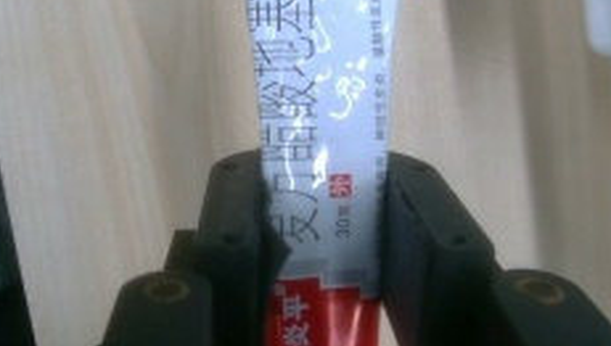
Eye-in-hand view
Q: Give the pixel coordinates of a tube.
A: (318, 106)
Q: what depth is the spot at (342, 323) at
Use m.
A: 0.095 m
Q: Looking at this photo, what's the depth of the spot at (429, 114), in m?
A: 0.202 m
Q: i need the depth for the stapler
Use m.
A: I don't see the stapler anywhere in the frame.
